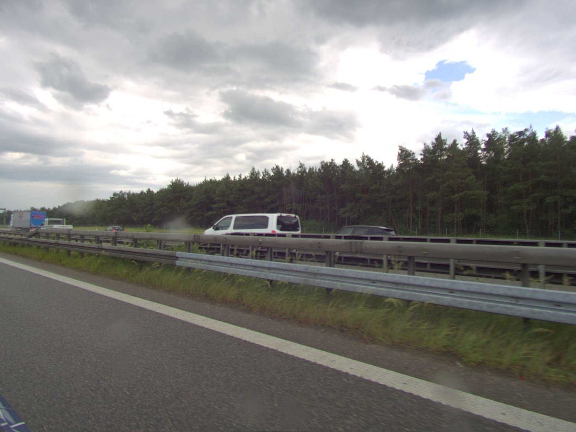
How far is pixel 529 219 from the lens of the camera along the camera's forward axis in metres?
43.8

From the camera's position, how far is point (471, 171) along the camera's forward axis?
4661 centimetres

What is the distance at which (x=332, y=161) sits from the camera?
60.0 m

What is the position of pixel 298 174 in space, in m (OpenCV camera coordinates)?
(2.00, -7.44, 65.60)

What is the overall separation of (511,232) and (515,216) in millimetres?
2079

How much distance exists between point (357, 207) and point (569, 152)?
25.0 m

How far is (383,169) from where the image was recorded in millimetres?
54788

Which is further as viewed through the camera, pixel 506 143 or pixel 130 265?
pixel 506 143

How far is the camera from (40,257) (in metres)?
13.2

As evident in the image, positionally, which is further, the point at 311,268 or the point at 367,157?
the point at 367,157

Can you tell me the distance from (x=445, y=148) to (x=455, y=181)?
4.38 meters

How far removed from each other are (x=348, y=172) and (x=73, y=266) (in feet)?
149

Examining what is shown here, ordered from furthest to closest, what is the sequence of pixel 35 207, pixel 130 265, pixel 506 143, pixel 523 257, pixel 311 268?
pixel 35 207, pixel 506 143, pixel 130 265, pixel 311 268, pixel 523 257

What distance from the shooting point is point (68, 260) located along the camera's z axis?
11.8m

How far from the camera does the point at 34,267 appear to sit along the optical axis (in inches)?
452

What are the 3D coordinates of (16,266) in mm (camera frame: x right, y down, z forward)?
(-9240, 1667, 11824)

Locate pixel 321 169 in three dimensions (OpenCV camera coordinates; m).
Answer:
(5.59, -7.57, 60.12)

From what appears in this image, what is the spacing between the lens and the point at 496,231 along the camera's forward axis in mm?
53330

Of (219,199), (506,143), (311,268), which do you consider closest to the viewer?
(311,268)

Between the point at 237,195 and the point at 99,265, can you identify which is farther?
the point at 237,195

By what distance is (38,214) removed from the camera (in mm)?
62579

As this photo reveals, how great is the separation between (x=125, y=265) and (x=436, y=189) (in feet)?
160

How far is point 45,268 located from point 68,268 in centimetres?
110
